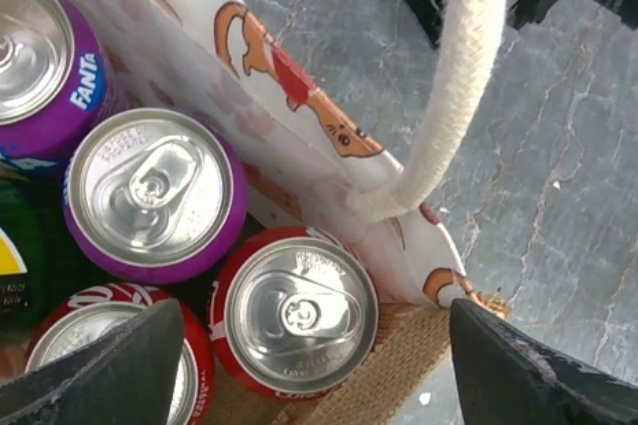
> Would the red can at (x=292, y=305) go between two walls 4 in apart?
Yep
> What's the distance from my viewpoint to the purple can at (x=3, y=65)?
The camera is 6.9 in from the purple can at (x=3, y=65).
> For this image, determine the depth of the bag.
Close to 7.2 in.
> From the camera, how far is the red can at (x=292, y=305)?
7.2 in, roughly.
